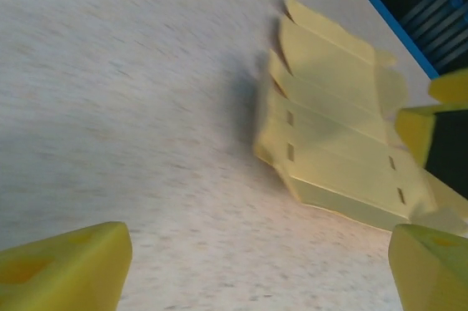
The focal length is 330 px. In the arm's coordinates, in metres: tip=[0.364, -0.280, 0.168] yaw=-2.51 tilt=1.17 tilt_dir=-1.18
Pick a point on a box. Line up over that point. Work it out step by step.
Box: pixel (338, 146)
Spot straight below the gripper: (142, 302)
Offset right in the image ≈ 0.178 m
Offset up in the image ≈ 0.165 m
Image right, in the arm's axes = (cos(yaw), sin(yaw)) = (cos(-2.51), sin(-2.51)) = (-0.807, -0.590)
Image up, in the arm's axes = (-sin(yaw), cos(yaw)) = (0.590, -0.807)
Move = offset right × image right + offset up × image up = 0.178 × (-0.807, -0.590) + 0.165 × (0.590, -0.807) = (-0.046, -0.238) m
New position = tip + move = (0.364, -0.280) + (-0.046, -0.238) = (0.318, -0.518) m
Distance to move = √((-0.046)² + (-0.238)²) = 0.242 m
Already lined up (within 0.02 m)? 0.242 ≥ 0.02, so no
